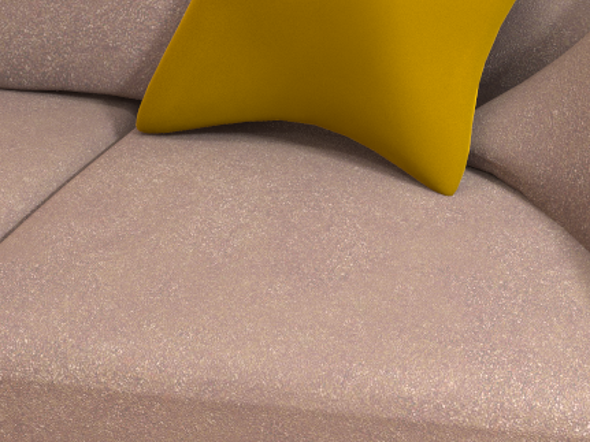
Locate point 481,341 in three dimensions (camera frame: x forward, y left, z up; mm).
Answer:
(1191, -184, -119)

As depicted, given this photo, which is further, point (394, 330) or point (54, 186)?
point (54, 186)

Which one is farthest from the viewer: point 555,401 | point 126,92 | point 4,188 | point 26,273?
point 126,92

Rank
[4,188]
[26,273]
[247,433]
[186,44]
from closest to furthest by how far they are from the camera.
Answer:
1. [247,433]
2. [26,273]
3. [4,188]
4. [186,44]

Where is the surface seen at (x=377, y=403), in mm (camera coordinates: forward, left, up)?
(1158, -79, -174)

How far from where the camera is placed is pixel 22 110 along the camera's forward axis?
1866mm

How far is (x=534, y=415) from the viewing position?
3.69ft

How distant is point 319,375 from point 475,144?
46 cm

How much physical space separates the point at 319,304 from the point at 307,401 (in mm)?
124

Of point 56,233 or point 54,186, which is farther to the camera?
point 54,186

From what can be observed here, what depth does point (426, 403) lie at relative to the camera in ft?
3.76

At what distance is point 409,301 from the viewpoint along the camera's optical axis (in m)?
1.26

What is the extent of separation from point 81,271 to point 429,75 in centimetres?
47

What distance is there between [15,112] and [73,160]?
19cm

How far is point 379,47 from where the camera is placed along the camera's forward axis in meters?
1.48

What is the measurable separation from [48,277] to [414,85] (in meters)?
0.48

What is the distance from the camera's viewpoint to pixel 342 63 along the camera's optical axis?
4.98ft

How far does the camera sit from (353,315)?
1240 mm

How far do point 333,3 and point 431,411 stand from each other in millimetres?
579

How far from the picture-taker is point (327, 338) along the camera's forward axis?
121 centimetres

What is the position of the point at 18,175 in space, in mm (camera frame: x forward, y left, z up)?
(1620, 356, 59)

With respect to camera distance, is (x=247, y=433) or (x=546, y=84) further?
(x=546, y=84)

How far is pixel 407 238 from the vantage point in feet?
4.49
